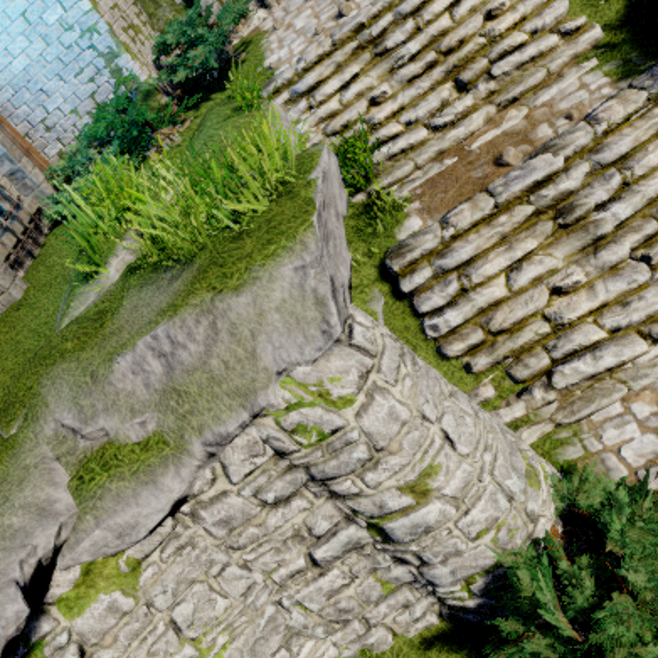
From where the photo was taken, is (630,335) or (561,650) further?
(630,335)

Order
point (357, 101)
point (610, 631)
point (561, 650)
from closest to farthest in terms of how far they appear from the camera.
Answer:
point (610, 631)
point (561, 650)
point (357, 101)

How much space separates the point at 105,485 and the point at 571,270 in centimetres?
604

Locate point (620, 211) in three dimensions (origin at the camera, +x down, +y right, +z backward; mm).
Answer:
(-1434, 3656, -7116)

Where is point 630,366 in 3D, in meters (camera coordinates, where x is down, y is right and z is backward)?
(0.49, 3.61, -6.60)

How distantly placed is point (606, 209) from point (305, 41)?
6472mm

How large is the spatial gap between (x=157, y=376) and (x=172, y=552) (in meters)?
1.54

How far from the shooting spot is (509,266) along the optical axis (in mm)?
7451

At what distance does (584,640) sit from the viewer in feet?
14.0

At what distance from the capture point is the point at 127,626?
433cm

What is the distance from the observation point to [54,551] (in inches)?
156

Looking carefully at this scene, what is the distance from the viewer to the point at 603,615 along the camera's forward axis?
164 inches

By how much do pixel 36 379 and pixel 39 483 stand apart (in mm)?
1322

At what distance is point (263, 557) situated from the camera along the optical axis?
485 cm

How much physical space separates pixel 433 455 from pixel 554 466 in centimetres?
249

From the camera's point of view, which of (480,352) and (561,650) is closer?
(561,650)

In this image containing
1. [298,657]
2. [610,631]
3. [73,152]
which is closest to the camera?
[610,631]

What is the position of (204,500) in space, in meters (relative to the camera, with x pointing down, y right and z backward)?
(1.49, -1.08, -4.47)

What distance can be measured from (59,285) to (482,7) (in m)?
7.97

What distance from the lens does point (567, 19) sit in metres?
8.96

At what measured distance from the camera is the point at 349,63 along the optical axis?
992 centimetres

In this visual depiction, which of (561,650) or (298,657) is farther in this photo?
(298,657)

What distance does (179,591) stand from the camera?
179 inches
